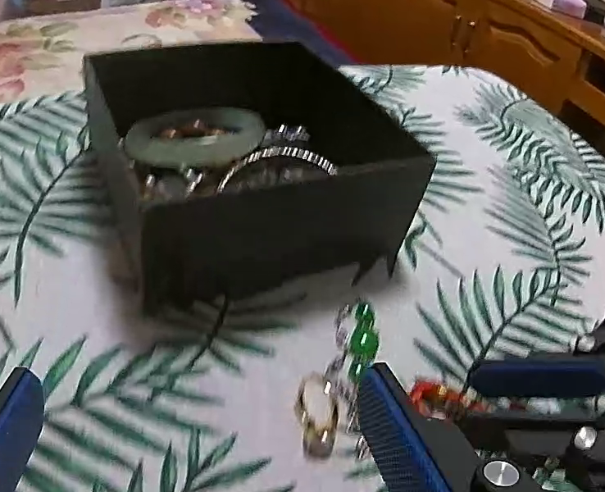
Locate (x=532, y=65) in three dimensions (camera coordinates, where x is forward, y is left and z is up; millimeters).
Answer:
(1243, -662, 488)

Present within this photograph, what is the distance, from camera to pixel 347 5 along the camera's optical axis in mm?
1779

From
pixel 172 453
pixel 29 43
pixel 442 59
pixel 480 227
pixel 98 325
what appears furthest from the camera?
pixel 442 59

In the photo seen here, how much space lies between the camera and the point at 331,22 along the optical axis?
1.88m

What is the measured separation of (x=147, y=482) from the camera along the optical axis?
143 mm

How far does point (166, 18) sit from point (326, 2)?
902mm

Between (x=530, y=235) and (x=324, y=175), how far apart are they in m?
0.17

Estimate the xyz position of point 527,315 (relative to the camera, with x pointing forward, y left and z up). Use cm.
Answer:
(23.6, -11.5, -3.4)

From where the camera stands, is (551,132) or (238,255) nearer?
(238,255)

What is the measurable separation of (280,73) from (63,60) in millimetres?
888

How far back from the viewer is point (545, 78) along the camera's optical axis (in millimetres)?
1219

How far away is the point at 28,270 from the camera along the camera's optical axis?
0.19 m

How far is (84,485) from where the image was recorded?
136 millimetres

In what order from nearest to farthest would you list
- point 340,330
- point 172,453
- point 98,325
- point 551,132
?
1. point 172,453
2. point 98,325
3. point 340,330
4. point 551,132

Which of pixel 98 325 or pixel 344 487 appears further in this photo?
pixel 98 325

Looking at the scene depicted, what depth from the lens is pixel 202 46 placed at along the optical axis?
0.832ft

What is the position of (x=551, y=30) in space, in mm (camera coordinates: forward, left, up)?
(1164, -703, 564)

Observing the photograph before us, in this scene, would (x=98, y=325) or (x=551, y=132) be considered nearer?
(x=98, y=325)

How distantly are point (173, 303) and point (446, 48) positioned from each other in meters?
1.52

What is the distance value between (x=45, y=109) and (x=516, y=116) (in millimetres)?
379

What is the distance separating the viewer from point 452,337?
0.21 meters

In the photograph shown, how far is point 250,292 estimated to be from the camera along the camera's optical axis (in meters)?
0.21

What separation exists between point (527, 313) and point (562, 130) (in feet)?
0.86
